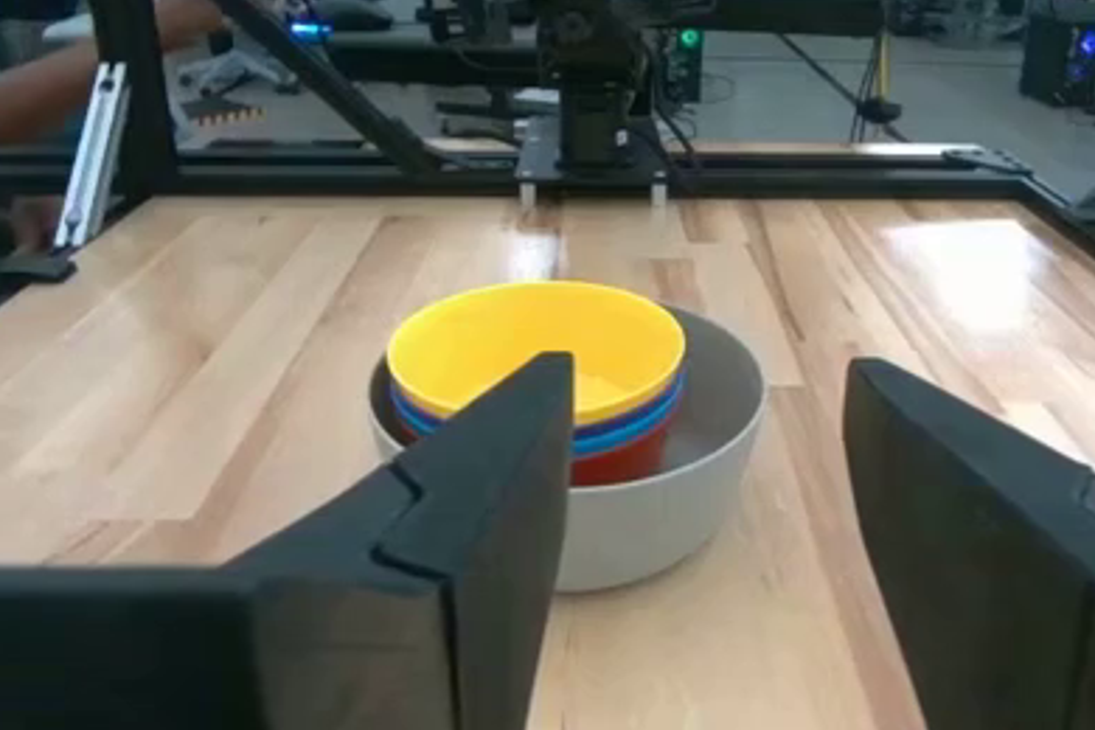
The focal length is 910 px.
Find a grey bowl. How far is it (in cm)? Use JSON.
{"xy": [644, 523], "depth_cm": 30.2}
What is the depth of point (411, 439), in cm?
34.1
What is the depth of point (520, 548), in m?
0.078
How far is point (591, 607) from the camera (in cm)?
33.3
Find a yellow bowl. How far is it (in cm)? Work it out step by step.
Pixel: (489, 327)
Opposite edges: (391, 342), (680, 359)
Apparent span = sqrt((680 - 391)**2 + (359 - 342)**2) = 289 px
Actual span ~ 11.5 cm
Depth = focal length * actual span / apparent span = 910 * 11.5 / 289 = 36.2 cm
